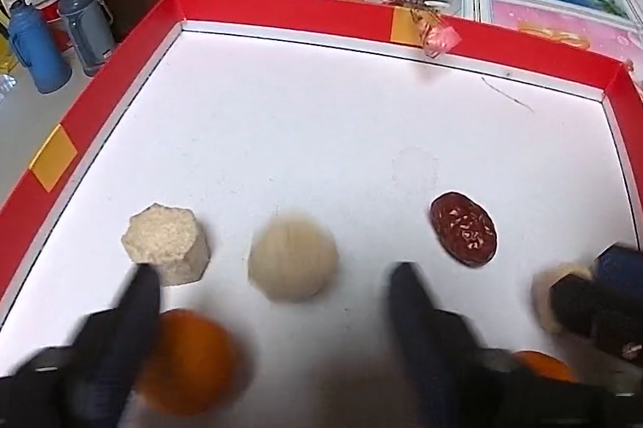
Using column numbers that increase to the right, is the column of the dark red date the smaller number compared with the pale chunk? no
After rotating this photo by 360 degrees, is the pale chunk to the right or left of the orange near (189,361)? right
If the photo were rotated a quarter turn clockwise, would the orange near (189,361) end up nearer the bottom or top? top
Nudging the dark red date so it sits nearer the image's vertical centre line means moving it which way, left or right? left
